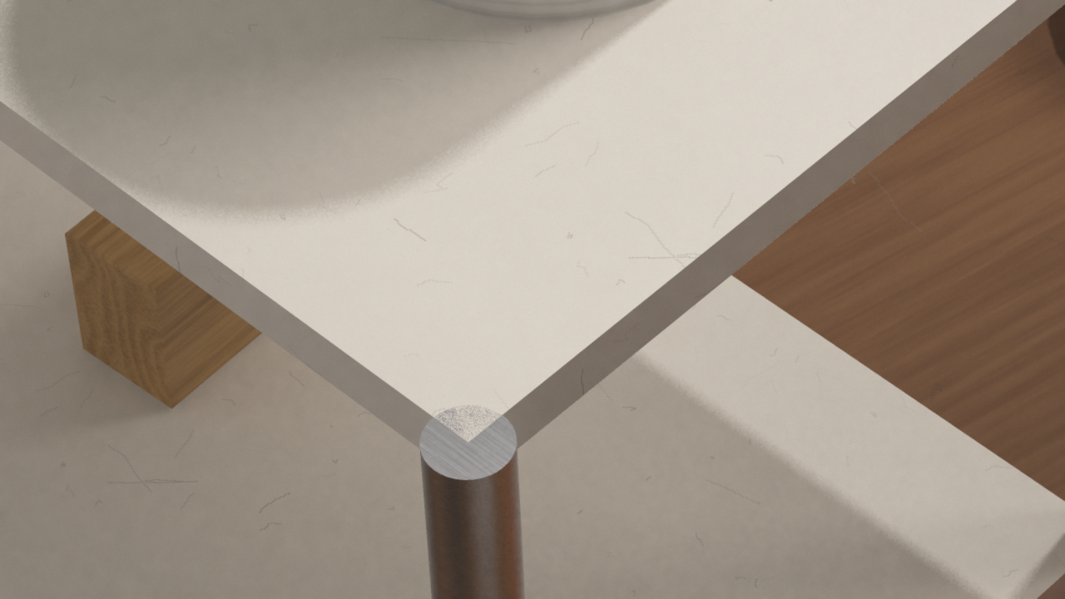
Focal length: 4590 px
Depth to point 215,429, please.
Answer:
109.2 cm
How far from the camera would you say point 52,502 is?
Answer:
107.9 cm
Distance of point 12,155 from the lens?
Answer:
115.5 cm
